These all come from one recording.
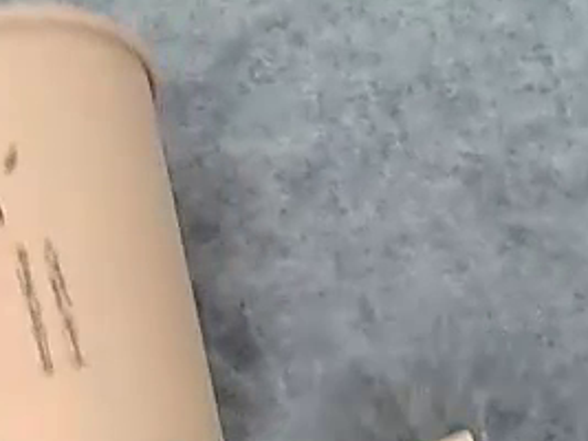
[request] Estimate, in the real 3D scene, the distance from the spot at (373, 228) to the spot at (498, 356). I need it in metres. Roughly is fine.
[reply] about 0.04 m
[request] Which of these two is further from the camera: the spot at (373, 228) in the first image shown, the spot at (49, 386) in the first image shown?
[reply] the spot at (373, 228) in the first image shown
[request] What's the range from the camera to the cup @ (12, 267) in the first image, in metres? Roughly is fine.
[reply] about 0.17 m
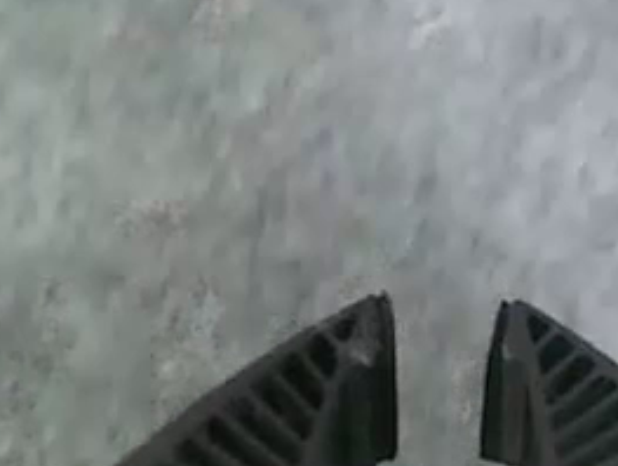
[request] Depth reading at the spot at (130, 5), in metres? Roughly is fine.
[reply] about 0.15 m
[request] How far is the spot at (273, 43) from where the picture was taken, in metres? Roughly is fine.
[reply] about 0.15 m
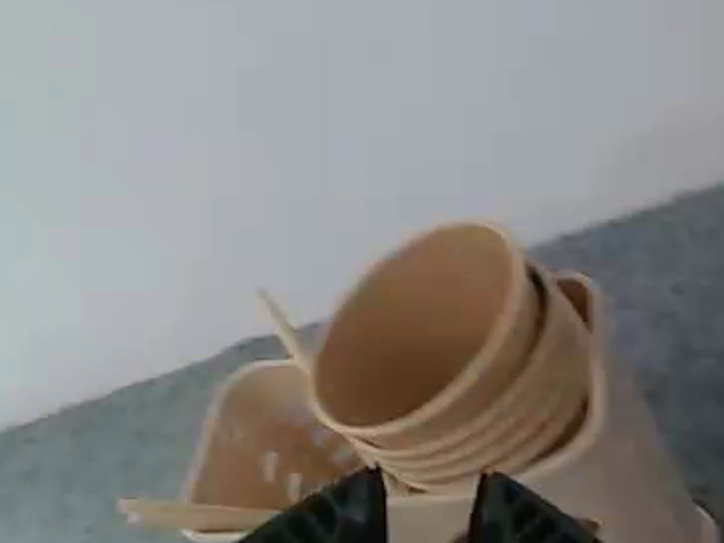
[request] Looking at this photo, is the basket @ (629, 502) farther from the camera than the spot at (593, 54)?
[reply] no
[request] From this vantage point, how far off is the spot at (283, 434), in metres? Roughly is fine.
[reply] about 0.35 m
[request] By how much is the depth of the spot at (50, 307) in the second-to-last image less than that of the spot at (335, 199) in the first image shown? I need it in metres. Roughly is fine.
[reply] 0.09 m
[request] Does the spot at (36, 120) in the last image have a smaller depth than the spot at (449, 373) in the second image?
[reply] no
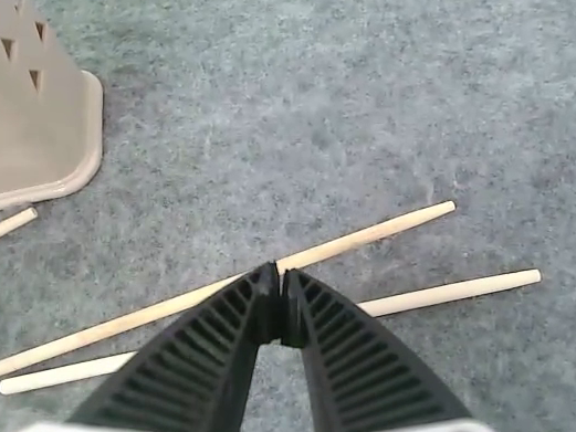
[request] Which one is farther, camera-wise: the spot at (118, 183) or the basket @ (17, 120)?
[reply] the spot at (118, 183)
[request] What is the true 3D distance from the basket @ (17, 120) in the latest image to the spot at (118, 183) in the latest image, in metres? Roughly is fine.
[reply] about 0.05 m
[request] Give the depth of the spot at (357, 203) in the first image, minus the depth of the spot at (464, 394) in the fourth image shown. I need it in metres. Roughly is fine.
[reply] 0.08 m
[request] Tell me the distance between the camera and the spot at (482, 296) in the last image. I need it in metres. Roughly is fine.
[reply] about 0.17 m
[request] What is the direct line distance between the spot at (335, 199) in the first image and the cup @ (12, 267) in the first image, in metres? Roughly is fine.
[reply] about 0.09 m
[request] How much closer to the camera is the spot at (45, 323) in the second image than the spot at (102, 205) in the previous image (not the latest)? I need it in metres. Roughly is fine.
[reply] 0.44 m
